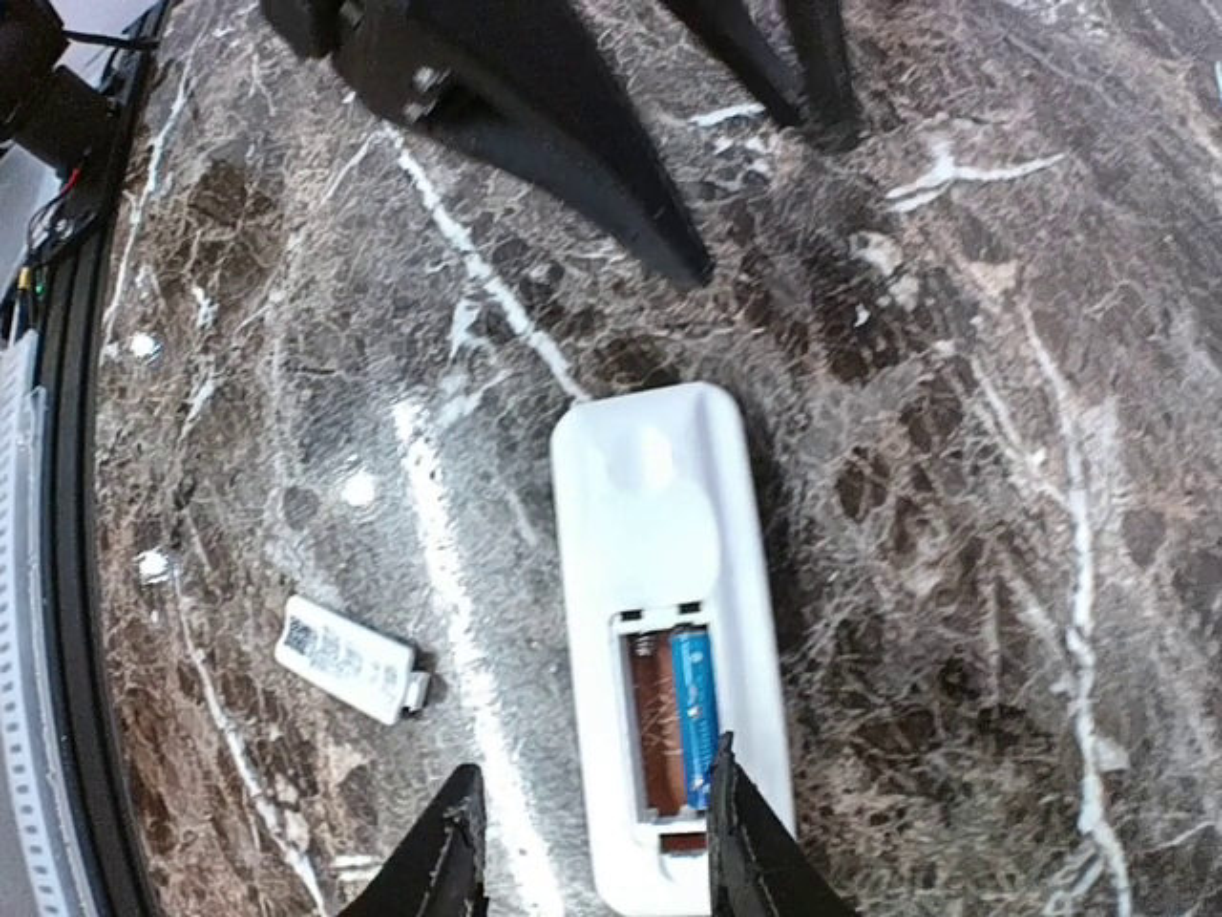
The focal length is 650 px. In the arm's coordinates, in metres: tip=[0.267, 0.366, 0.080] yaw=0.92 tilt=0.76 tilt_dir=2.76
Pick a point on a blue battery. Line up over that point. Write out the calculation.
Blue battery: pixel (690, 648)
Where the gripper would land: (649, 743)
Gap right in the picture ≈ 0.011 m
Gap up in the picture ≈ 0.022 m
Picture right, in the arm's axes = (cos(yaw), sin(yaw)) = (cos(0.92), sin(0.92)) = (0.606, 0.796)
Picture up, in the arm's axes = (-sin(yaw), cos(yaw)) = (-0.796, 0.606)
Move = gap right · picture right + gap up · picture up = 0.011 · (0.606, 0.796) + 0.022 · (-0.796, 0.606) = (-0.011, 0.022) m
Target = tip + move = (0.267, 0.366) + (-0.011, 0.022) = (0.256, 0.388) m
Length of the move = √((-0.011)² + 0.022²) = 0.025 m
Lined up before moving (within 0.02 m)? 0.025 ≥ 0.02, so no
